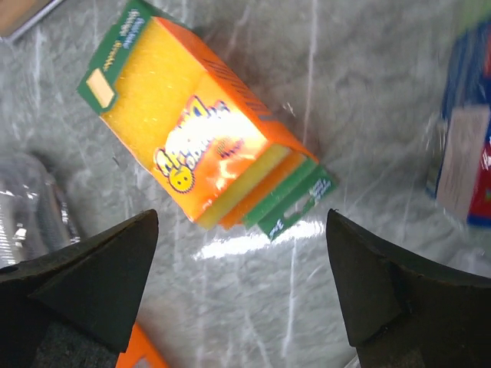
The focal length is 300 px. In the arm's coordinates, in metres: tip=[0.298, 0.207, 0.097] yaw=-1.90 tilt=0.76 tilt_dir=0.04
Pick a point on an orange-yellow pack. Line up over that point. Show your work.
Orange-yellow pack: at (192, 123)
Going straight down, the gripper lands at: (270, 197)
Gap right in the picture ≈ -0.035 m
Gap up in the picture ≈ 0.047 m
Picture right, in the arm's axes = (cos(yaw), sin(yaw)) = (cos(-1.90), sin(-1.90)) = (-0.323, -0.946)
Picture up, in the arm's axes = (-sin(yaw), cos(yaw)) = (0.946, -0.323)
Move = gap right · picture right + gap up · picture up = -0.035 · (-0.323, -0.946) + 0.047 · (0.946, -0.323) = (0.056, 0.018) m
New position = tip + move = (0.298, 0.207) + (0.056, 0.018) = (0.354, 0.225) m
Distance to move = √(0.056² + 0.018²) = 0.059 m
Lined up already (within 0.02 m)? 0.059 ≥ 0.02, so no
